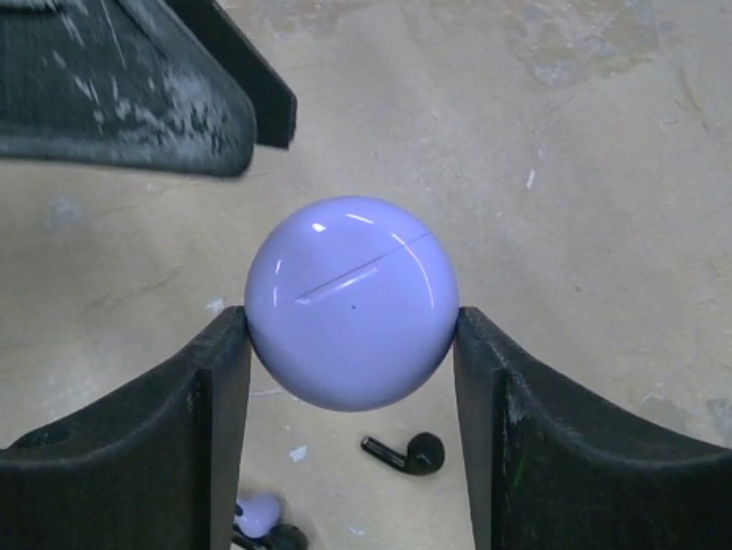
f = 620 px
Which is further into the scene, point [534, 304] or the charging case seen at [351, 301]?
Point [534, 304].
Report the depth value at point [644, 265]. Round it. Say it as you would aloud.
Twenty-seven centimetres.
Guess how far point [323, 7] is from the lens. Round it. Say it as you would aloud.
Thirty centimetres.
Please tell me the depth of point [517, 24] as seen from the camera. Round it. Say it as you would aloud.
Thirty centimetres.
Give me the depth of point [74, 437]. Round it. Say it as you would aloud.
Seven centimetres.
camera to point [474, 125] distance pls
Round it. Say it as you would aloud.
Twenty-nine centimetres.
